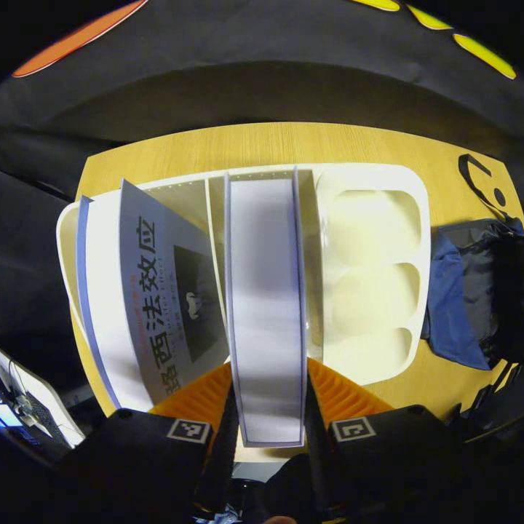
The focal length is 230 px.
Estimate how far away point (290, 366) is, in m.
0.107
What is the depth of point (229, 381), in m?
0.111
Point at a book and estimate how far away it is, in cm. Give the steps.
Location: (264, 264)
Endpoints: (226, 310), (305, 307)
Apparent span = √((305 - 226)² + (310 - 307)²) = 79 px
Physical span ≈ 3.9 cm
Depth = focal length · physical span / apparent span = 230 · 3.9 / 79 = 11.4 cm
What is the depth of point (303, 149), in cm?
33.4
